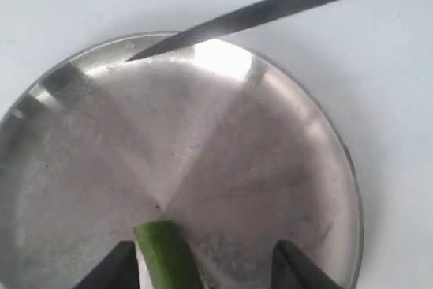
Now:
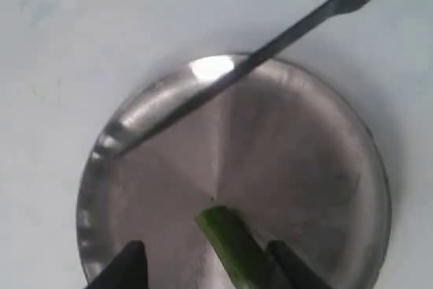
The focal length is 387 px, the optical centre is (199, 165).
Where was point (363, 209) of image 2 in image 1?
[328, 265]
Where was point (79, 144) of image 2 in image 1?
out of view
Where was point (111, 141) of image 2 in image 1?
[47, 97]
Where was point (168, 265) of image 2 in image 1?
[82, 274]
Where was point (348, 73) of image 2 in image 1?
[346, 108]
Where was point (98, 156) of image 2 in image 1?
[21, 116]
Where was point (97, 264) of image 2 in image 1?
out of view
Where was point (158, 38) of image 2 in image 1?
out of view
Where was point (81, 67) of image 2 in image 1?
out of view
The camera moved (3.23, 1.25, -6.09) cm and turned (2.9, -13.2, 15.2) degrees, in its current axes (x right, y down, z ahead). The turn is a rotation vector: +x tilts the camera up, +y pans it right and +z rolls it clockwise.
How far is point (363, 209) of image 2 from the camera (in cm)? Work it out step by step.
Match in image 1: (328, 265)
Lens distortion: small
With the camera's turn undone = (328, 265) rotated by (-2.9, 13.2, -15.2) degrees = (468, 244)
Parallax in x = 468 - 363 = 105 px
Pixels from centre = 468 - 199 = 269 px
Depth = (focal length * move right - pixels from centre * move ahead) / parallax = (387 * 3.23 - 269 * (-6.09)) / 105 = (1250.01 - (-1638.21)) / 105 = 2888.22 / 105 = 27.5 cm
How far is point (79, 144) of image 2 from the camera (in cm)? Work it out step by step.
Match in image 1: out of view, so can't triangulate
Depth ~ 40.2 cm
